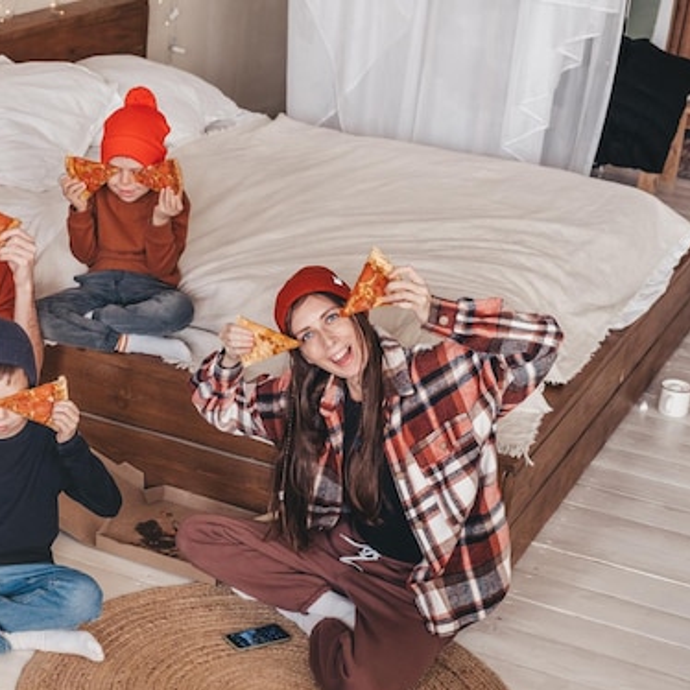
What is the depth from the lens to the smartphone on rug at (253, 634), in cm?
274.6
